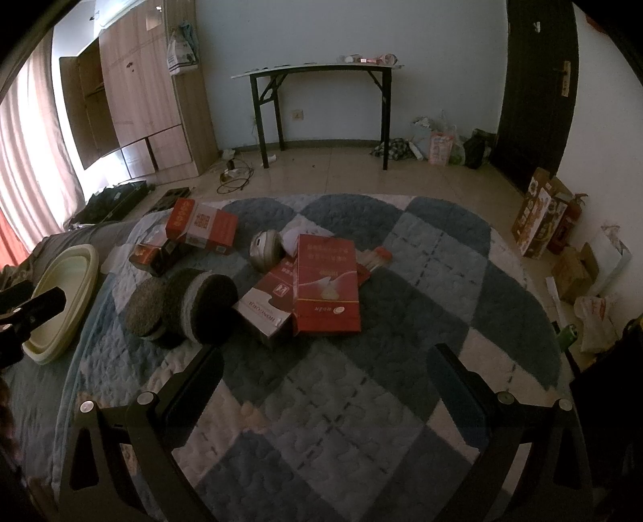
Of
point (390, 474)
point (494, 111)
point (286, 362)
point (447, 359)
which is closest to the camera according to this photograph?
point (447, 359)

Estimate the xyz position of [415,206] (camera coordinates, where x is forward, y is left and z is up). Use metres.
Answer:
(0.392, -0.158, 0.106)

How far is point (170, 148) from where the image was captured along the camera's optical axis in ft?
5.143

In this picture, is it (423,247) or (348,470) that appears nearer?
(348,470)

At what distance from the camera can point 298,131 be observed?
1920mm

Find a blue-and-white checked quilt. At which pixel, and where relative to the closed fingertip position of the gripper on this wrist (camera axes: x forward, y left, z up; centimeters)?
(402,281), offset (16.9, -9.8, 2.2)

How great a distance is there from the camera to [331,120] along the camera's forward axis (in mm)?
1820

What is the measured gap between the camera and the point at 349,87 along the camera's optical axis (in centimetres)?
158.5

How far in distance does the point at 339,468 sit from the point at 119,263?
512mm

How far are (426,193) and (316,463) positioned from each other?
5.053ft

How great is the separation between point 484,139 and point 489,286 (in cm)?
199.7

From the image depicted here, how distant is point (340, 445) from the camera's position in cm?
18.5

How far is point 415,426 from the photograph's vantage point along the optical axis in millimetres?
188

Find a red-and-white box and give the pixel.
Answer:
[265,307]

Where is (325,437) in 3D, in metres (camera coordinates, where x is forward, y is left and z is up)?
(0.192, -0.003, -0.153)

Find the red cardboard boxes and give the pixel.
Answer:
(326,281)

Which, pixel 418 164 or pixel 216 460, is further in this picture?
pixel 418 164

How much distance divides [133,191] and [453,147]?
102.05 inches

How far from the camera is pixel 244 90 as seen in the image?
1.622 metres

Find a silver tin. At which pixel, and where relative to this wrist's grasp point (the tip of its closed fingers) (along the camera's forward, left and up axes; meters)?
(265,251), offset (0.199, 0.077, 0.061)

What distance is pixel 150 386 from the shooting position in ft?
0.772
